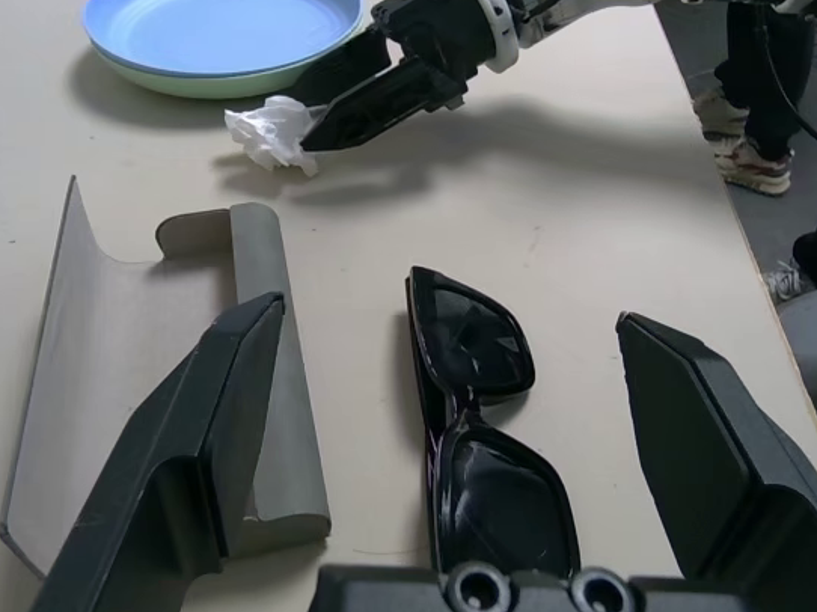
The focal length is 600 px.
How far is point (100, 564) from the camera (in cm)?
6.5
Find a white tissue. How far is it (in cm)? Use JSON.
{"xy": [270, 133], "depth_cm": 32.7}
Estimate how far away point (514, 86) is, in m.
0.410
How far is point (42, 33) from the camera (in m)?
0.451
